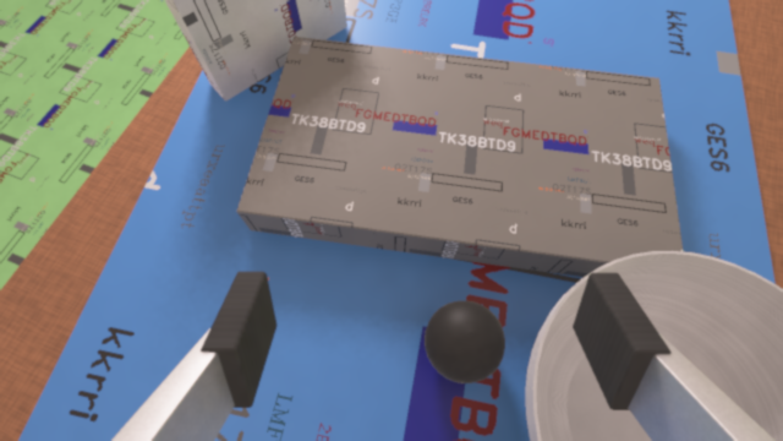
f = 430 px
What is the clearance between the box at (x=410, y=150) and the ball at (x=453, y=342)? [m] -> roughly 0.032 m
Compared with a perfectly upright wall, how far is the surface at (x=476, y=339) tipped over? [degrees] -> roughly 80 degrees
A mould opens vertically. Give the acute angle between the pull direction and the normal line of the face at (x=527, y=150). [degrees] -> roughly 0 degrees
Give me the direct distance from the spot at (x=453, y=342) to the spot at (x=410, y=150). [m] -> roughly 0.121 m
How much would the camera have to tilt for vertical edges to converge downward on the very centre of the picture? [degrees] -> roughly 24 degrees
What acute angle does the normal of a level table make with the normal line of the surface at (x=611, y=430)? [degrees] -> roughly 0 degrees
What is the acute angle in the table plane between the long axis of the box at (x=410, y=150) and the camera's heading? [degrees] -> roughly 82 degrees
